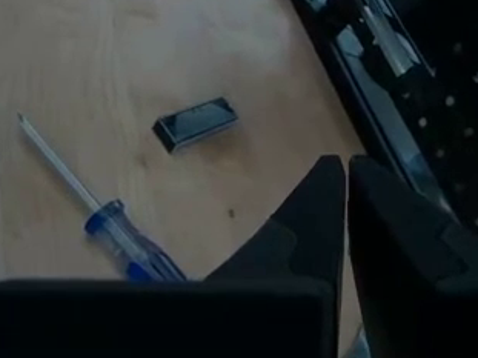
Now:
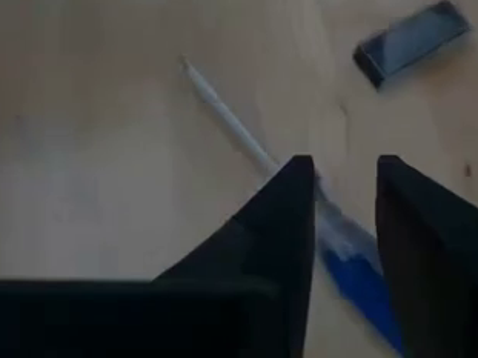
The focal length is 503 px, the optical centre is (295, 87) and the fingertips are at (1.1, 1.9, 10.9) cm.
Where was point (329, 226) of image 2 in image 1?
[128, 239]
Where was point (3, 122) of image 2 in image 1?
out of view
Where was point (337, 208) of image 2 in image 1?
[134, 227]
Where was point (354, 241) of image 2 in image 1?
[145, 250]
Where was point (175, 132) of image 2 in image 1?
[6, 169]
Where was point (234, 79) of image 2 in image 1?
[59, 133]
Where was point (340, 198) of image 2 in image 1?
[137, 222]
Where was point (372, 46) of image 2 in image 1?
[168, 121]
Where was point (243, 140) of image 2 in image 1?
[66, 178]
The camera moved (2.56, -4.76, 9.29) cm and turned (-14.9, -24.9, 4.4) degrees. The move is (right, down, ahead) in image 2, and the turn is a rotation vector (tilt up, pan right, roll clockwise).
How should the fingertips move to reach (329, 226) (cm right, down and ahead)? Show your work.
Match in image 1: (128, 239)
Lens distortion: small
Corrected for the turn = (128, 239) rotated by (14.9, 24.9, -4.4) degrees = (362, 102)
Parallax in y = 102 - 226 = -124 px
Pixels from centre = 102 - 87 = 15 px
Depth = (focal length * move down - pixels from centre * move ahead) / parallax = (503 * (-4.76) - 15 * 9.29) / (-124) = (-2394.28 - 139.35) / (-124) = -2533.63 / (-124) = 20.4 cm
Right of the camera = (x - centre x) * depth / focal length = (329 - 295) * 20.4 / 503 = 1.4 cm
Down from the camera = (y - centre y) * depth / focal length = (226 - 87) * 20.4 / 503 = 5.6 cm
Offset = (right, down, depth) - fingertips = (1.4, 5.6, 20.4) - (1.1, 1.9, 10.9) = (0.3, 3.7, 9.5) cm
Would the fingertips close on that exact spot? no
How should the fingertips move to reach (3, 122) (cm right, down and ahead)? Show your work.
Match in image 1: out of view, so can't triangulate
Depth by eye: about 22.0 cm
Right of the camera = (x - centre x) * depth / focal length = (3 - 295) * 22.0 / 503 = -12.8 cm
Down from the camera = (y - centre y) * depth / focal length = (122 - 87) * 22.0 / 503 = 1.5 cm
Offset = (right, down, depth) - fingertips = (-12.8, 1.5, 22.0) - (1.1, 1.9, 10.9) = (-13.9, -0.4, 11.1) cm
Would the fingertips close on that exact spot? no
